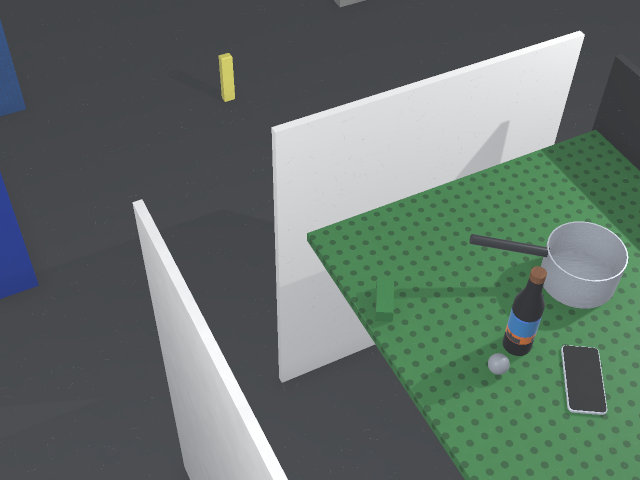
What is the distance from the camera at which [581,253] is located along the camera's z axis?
2032 millimetres

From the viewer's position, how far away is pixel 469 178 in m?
2.194

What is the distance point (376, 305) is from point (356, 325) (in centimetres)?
84.5

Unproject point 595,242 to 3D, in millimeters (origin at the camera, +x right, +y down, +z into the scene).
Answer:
(611, 6, 1999)

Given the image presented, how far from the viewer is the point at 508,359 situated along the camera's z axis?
1.805 m

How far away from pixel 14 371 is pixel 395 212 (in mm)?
1372

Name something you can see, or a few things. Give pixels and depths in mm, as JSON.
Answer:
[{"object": "pot", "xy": [578, 258], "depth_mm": 2021}, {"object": "phone", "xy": [583, 380], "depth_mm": 1799}]

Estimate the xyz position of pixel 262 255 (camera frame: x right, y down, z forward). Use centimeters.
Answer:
(-19.8, 5.3, 309.6)

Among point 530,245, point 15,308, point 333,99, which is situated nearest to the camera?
point 530,245

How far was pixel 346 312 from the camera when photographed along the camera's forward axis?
264.8 cm

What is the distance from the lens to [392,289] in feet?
6.291

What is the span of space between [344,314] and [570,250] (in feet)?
2.665

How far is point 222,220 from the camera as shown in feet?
10.508

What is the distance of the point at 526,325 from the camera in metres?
1.769

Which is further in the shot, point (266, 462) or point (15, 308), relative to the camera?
point (15, 308)

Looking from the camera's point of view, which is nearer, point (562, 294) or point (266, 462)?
point (266, 462)

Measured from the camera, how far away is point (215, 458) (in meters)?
1.897

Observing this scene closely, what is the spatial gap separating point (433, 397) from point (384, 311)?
0.211 metres
